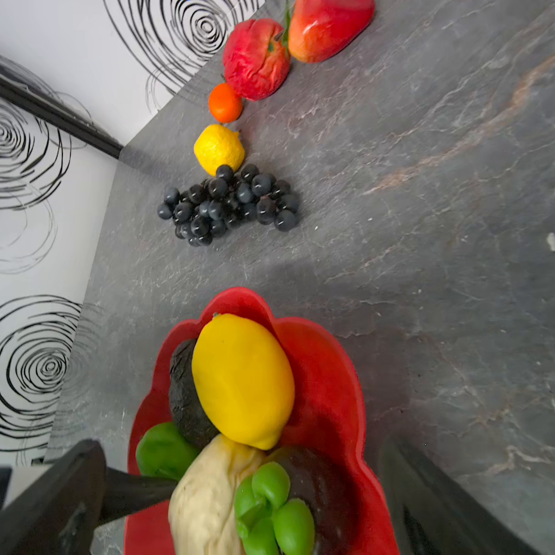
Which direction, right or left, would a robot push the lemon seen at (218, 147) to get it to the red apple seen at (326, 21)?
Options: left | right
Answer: right
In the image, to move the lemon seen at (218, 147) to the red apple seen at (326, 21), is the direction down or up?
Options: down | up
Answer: up
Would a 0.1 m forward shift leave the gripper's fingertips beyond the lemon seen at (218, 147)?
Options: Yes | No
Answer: No
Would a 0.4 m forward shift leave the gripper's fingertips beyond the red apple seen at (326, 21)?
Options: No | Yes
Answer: Yes
